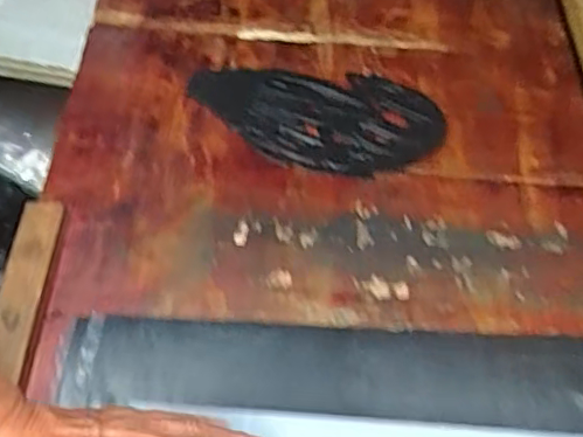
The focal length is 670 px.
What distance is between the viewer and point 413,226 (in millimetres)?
615

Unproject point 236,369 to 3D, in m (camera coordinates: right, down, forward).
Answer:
(-0.043, 0.119, 0.529)

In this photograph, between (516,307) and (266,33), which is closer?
(516,307)

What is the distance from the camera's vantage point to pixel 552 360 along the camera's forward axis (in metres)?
0.551

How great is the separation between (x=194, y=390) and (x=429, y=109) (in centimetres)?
36.2

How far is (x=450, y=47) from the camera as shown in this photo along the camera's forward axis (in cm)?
72.5

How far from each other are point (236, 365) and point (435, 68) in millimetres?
382

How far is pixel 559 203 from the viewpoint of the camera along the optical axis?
2.106 feet

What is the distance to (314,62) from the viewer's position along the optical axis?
0.714 meters

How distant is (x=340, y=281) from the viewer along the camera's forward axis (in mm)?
579

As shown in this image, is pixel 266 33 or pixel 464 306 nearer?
pixel 464 306

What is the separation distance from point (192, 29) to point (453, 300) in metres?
0.403

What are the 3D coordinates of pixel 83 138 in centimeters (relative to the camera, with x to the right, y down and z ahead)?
(-20.1, -7.8, 63.9)

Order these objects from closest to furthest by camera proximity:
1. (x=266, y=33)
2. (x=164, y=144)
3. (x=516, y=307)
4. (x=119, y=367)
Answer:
(x=119, y=367) → (x=516, y=307) → (x=164, y=144) → (x=266, y=33)

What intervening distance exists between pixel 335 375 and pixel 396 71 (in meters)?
0.339

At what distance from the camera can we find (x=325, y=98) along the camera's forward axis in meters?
0.672

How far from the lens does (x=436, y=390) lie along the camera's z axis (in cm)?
52.9

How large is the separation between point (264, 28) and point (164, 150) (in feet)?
0.636

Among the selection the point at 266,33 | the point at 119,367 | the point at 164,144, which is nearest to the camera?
the point at 119,367

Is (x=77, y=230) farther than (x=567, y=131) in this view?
No

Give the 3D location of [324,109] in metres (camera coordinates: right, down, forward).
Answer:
(0.033, -0.110, 0.664)

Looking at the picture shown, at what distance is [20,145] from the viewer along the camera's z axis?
3.855 feet

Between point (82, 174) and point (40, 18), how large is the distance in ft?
1.260
